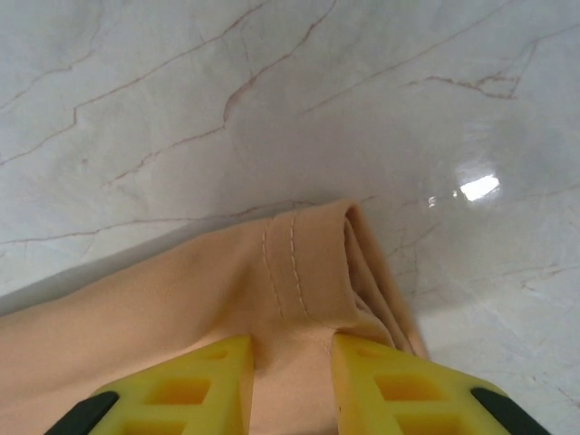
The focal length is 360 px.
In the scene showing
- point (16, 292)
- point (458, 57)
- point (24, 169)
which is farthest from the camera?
point (16, 292)

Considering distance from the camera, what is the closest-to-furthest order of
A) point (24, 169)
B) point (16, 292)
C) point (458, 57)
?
point (458, 57)
point (24, 169)
point (16, 292)

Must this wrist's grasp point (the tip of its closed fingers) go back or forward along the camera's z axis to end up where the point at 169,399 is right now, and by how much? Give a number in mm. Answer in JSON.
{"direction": "back", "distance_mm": 22}

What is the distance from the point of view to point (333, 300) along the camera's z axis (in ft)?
0.259

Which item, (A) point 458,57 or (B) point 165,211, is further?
(B) point 165,211

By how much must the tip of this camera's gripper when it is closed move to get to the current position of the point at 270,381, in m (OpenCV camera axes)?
(-0.006, 0.011, 0.008)

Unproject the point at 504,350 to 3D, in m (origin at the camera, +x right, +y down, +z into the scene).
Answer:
(0.061, 0.037, 0.099)

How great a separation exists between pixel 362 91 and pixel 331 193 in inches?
0.91

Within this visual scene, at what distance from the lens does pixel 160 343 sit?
3.79 inches

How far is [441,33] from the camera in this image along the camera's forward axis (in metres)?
0.065

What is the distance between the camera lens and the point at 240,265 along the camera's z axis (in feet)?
0.275

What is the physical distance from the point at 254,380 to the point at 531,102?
3.72 inches

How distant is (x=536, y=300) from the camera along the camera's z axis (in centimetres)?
9.0

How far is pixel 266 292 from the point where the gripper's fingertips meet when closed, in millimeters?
21

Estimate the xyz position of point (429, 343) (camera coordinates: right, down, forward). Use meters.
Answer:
(0.041, 0.036, 0.101)

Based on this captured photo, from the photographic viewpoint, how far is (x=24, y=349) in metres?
0.108

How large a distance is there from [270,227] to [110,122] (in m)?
0.043

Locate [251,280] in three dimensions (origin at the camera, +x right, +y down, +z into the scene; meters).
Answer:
(-0.008, 0.015, 0.085)

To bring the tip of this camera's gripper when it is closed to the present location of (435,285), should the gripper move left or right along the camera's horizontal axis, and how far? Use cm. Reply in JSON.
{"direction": "right", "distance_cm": 3.7}

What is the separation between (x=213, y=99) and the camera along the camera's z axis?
7.5cm

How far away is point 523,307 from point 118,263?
10.9 cm

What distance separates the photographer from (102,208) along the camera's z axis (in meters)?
0.090

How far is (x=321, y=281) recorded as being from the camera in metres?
0.079

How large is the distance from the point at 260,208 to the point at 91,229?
0.152ft

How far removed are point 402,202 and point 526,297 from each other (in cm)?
4.3

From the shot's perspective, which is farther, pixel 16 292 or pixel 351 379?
pixel 16 292
